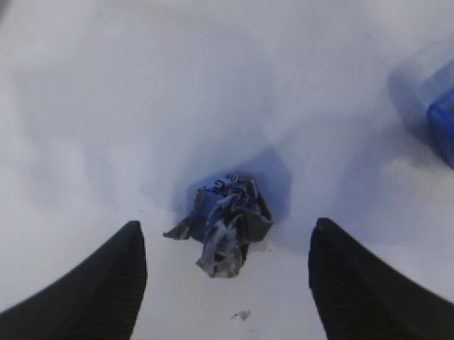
three-part end effector move to the crumpled paper ball at <225, 223> (centimetres) = 0.0 right, 0.6 up and 0.5 back
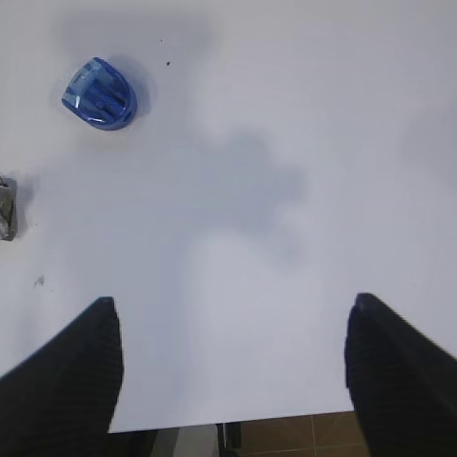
three-part end effector move to the blue pencil sharpener (centimetres) = 7.4 left, 2.1 up and 18.7 forward
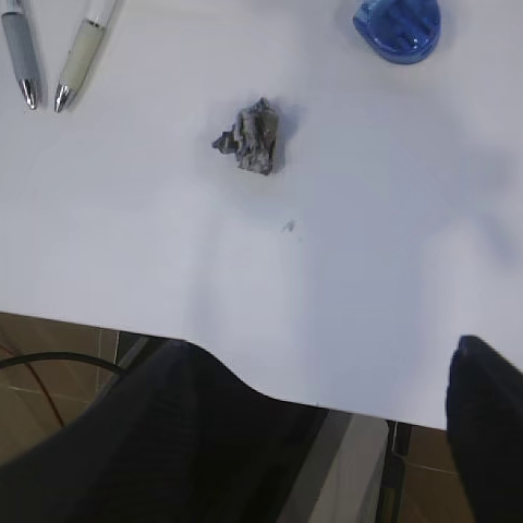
three-part end effector move to the paper ball (centimetres) = 3.0 left, 0.8 up and 17.2 forward
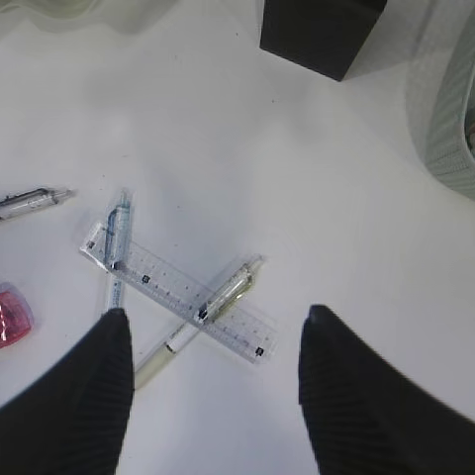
three-part end effector move to the basket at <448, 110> (centimetres) = 15.6 right, 0.6 up and 21.3 forward
